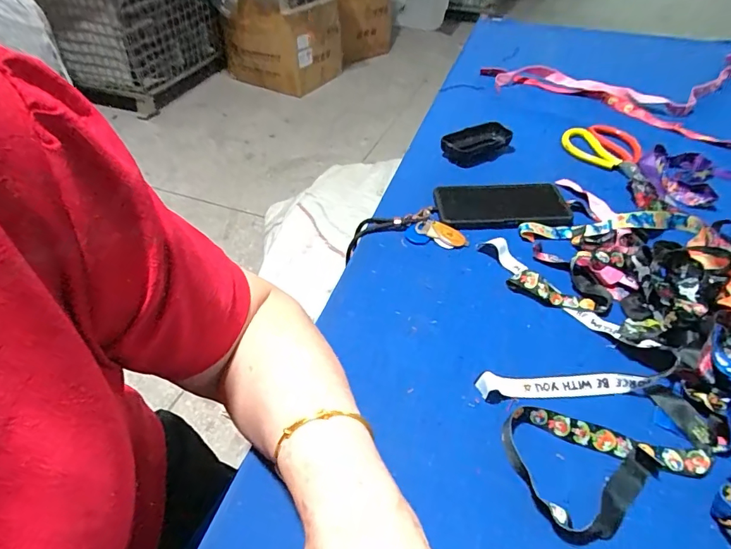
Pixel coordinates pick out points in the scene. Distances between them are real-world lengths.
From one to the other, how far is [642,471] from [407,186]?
0.47 metres

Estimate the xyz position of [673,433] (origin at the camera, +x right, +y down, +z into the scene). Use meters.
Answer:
(0.254, 0.131, 0.367)

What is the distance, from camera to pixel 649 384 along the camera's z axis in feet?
1.27

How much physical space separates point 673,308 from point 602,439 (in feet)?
0.47

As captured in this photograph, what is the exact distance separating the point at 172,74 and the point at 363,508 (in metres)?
2.51

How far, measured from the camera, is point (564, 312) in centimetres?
45.3

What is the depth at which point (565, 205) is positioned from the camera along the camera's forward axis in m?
0.57

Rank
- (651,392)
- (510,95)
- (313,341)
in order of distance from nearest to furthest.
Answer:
(313,341) < (651,392) < (510,95)

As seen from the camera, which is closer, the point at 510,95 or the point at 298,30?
the point at 510,95

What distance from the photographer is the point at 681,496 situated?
13.06 inches

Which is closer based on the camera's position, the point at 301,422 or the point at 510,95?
the point at 301,422

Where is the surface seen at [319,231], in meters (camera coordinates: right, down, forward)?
(-0.122, -0.114, 1.180)

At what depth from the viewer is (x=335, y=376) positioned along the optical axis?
1.041ft

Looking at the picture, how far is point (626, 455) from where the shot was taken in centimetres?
34.9

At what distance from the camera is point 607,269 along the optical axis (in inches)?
18.64

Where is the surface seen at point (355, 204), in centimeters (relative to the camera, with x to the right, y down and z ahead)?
(-2.9, -20.4, 129.3)

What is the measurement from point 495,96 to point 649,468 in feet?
2.28

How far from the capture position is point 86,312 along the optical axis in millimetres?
245

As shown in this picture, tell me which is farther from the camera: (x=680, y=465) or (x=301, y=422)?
(x=680, y=465)

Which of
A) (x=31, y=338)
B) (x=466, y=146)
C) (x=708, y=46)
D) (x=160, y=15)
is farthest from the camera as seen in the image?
(x=160, y=15)

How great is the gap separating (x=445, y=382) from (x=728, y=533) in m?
0.22

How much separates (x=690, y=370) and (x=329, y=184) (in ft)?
3.91

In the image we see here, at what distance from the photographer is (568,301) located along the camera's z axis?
46.1 cm
